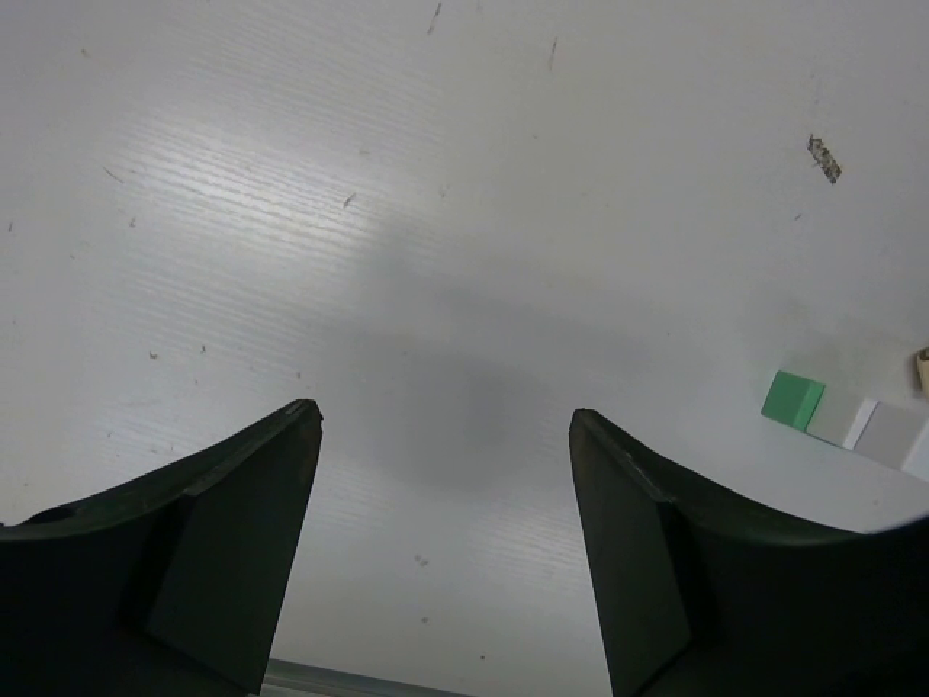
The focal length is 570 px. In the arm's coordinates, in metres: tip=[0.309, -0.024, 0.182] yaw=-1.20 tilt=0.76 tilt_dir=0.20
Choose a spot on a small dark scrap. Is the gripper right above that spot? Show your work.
Small dark scrap: pixel (820, 153)
Spot straight below the gripper: (404, 342)
Gap right in the picture ≈ 0.244 m
Gap up in the picture ≈ 0.111 m
Picture right, in the arm's axes = (cos(yaw), sin(yaw)) = (cos(-1.20), sin(-1.20)) = (0.362, -0.932)
Picture up, in the arm's axes = (-sin(yaw), cos(yaw)) = (0.932, 0.362)
Move = gap right × picture right + gap up × picture up = 0.244 × (0.362, -0.932) + 0.111 × (0.932, 0.362) = (0.192, -0.187) m
Goal = tip + move = (0.309, -0.024) + (0.192, -0.187) = (0.501, -0.211) m
Distance to move = √(0.192² + (-0.187)²) = 0.268 m
Lined up (within 0.02 m)? 0.268 ≥ 0.02, so no
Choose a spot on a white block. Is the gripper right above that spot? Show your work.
White block: pixel (844, 413)
Spot straight below the gripper: (404, 342)
Gap right in the picture ≈ 0.235 m
Gap up in the picture ≈ -0.035 m
Picture right, in the arm's axes = (cos(yaw), sin(yaw)) = (cos(-1.20), sin(-1.20)) = (0.362, -0.932)
Picture up, in the arm's axes = (-sin(yaw), cos(yaw)) = (0.932, 0.362)
Move = gap right × picture right + gap up × picture up = 0.235 × (0.362, -0.932) + (-0.035) × (0.932, 0.362) = (0.052, -0.232) m
Goal = tip + move = (0.309, -0.024) + (0.052, -0.232) = (0.361, -0.256) m
Distance to move = √(0.052² + (-0.232)²) = 0.238 m
Lined up (within 0.02 m)? 0.238 ≥ 0.02, so no
